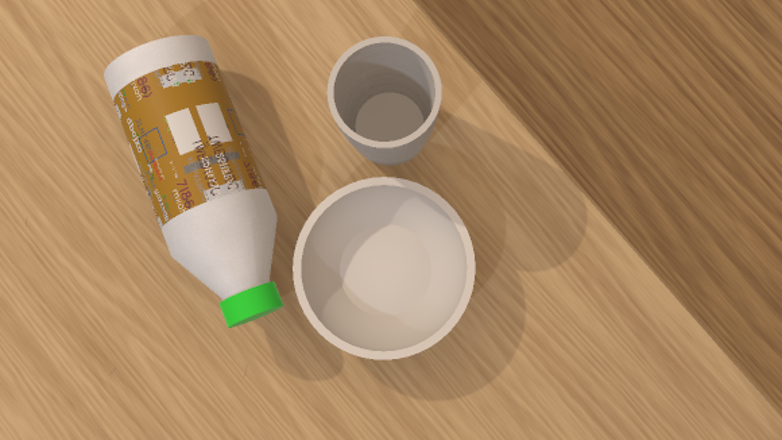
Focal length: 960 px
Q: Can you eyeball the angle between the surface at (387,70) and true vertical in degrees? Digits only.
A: 4
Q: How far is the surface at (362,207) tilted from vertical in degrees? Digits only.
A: 43
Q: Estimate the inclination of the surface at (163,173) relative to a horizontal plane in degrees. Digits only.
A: 28
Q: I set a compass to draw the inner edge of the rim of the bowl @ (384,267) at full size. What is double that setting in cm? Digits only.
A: 9
